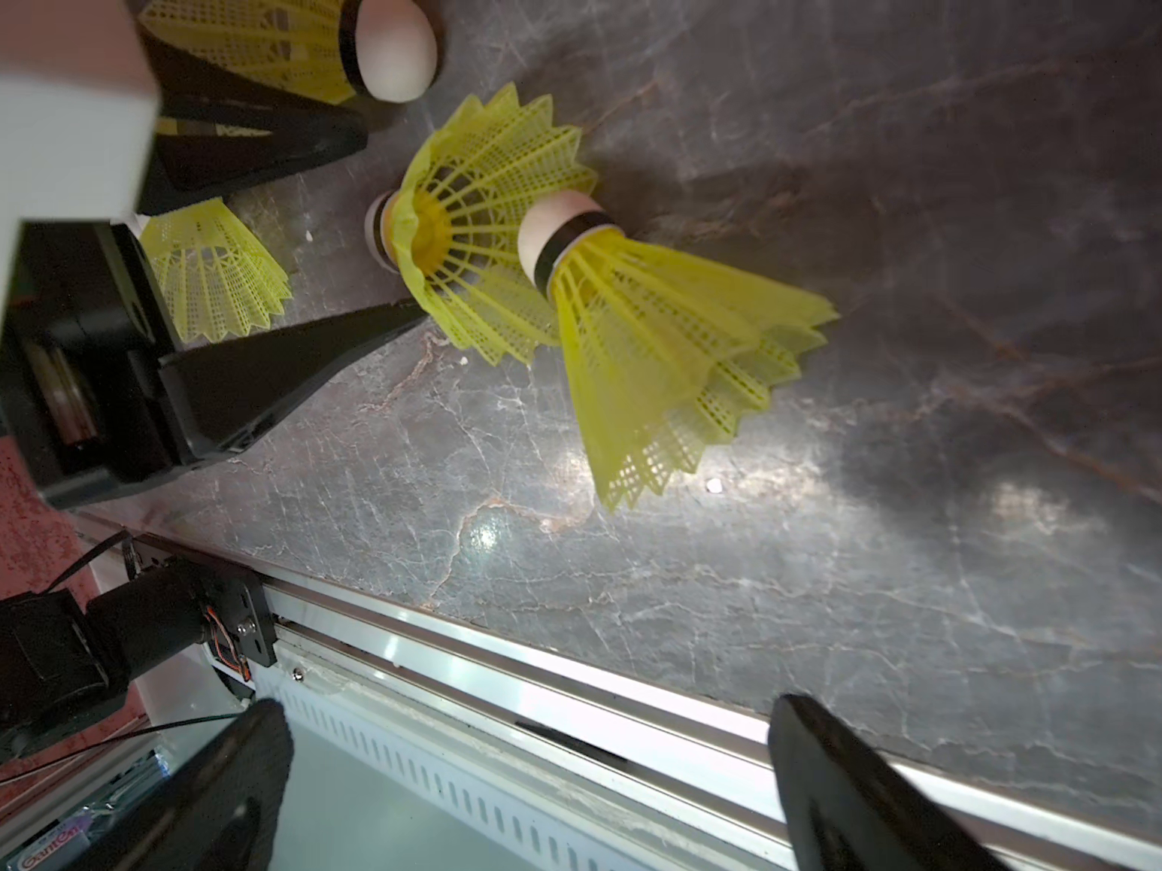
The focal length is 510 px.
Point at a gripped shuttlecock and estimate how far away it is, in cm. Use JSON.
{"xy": [494, 161], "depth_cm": 14.5}
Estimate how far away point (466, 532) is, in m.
0.227
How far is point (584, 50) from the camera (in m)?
0.143
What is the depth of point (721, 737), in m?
0.185
